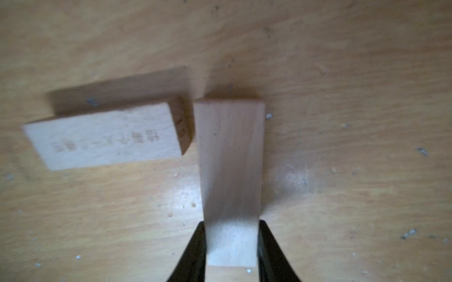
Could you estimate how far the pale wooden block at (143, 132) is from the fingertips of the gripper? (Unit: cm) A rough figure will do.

7

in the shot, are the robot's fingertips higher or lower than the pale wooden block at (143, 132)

lower

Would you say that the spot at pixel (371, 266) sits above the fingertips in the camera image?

no

